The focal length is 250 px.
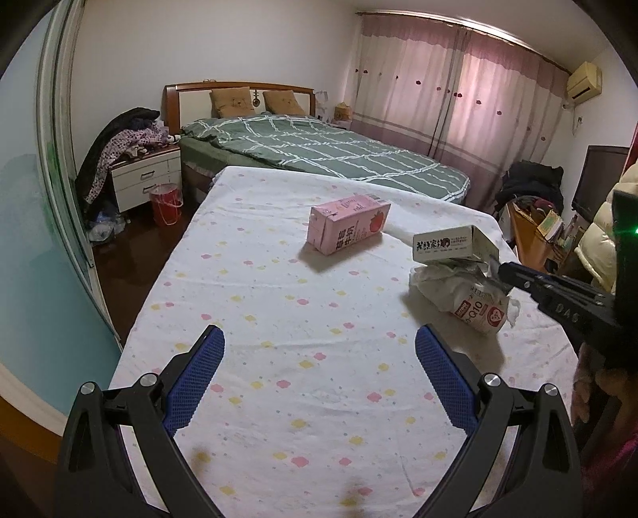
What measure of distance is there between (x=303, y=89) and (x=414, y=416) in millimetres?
3264

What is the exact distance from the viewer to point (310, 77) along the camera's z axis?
2.48m

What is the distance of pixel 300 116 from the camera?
2364mm

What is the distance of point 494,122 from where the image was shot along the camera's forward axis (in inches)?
75.88

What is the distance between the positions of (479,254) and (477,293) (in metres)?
0.04

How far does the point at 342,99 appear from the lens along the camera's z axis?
3.07 m

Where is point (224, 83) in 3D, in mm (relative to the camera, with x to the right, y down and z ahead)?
(-883, -1718, 1759)

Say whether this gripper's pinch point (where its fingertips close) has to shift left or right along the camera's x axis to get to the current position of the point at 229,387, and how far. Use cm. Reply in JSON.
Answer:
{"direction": "left", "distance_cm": 6.3}

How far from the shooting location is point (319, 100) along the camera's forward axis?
276.1 cm

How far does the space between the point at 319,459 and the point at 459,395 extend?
0.11 m

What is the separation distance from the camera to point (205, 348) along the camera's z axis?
0.294 ft

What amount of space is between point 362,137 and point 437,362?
2677 mm

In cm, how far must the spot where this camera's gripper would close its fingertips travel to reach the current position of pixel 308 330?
8.1

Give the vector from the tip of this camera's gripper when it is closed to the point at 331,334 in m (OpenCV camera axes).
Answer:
(0.013, 0.028, 0.078)

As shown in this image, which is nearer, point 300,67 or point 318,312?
point 318,312

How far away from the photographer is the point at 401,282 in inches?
10.95

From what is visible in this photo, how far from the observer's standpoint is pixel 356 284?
264 mm

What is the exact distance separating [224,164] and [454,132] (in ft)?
8.60

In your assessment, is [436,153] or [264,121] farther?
[436,153]

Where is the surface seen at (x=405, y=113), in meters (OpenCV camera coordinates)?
(1.142, -1.917, 2.581)

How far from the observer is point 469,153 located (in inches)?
90.52

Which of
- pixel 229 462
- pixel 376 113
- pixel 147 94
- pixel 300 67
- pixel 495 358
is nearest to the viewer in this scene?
pixel 229 462

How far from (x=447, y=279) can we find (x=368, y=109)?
3440 millimetres

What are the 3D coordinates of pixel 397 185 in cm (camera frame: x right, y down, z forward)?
(40.5, -38.5, 113.9)

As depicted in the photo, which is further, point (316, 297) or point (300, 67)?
point (300, 67)

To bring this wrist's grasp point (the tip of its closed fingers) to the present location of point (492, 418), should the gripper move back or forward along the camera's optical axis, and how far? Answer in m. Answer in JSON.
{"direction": "back", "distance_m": 0.085}

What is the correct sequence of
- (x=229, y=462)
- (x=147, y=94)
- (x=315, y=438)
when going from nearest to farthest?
(x=229, y=462) → (x=315, y=438) → (x=147, y=94)
